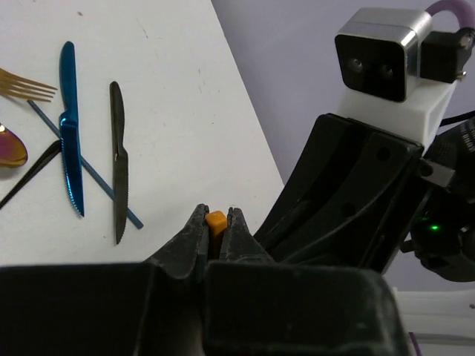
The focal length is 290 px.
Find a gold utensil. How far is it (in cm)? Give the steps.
Location: (13, 85)
Endpoints: (22, 98), (28, 79)
Size in pixels = sqrt((28 - 22)**2 + (98 - 79)**2) = 20 px
Actual size ~ 2.1 cm
Distance from the camera = focal length * actual size / size in pixels = 290 * 2.1 / 20 = 30.4 cm
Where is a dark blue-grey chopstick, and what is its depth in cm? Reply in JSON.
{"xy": [87, 167], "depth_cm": 33.3}
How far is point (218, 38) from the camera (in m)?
0.67
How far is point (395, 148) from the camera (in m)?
0.14
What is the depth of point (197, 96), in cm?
54.7
